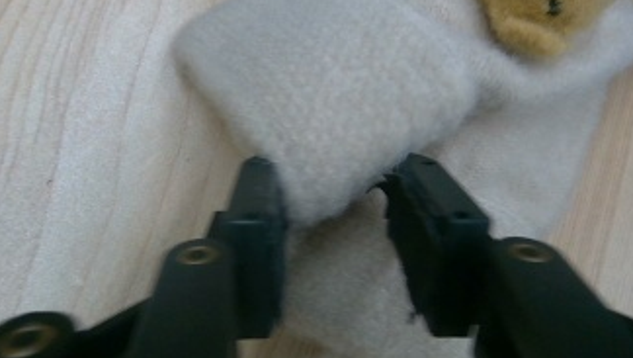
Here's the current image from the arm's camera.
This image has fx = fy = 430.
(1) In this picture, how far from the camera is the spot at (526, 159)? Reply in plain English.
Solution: 13.0 cm from the camera.
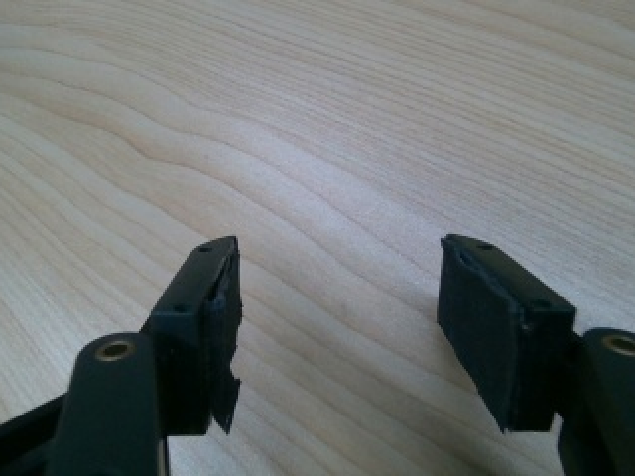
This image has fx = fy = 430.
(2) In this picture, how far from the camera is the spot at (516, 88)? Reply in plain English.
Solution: 14.5 cm from the camera.
